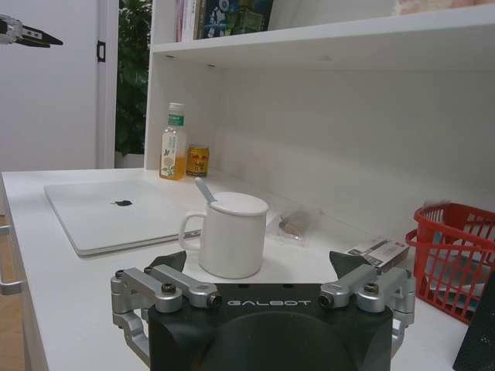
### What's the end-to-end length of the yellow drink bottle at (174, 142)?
20.3 cm

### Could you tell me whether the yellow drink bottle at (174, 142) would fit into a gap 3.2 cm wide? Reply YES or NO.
NO

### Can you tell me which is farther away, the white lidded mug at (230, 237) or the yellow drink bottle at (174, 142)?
the yellow drink bottle

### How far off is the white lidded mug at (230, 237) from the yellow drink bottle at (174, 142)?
47.7 cm

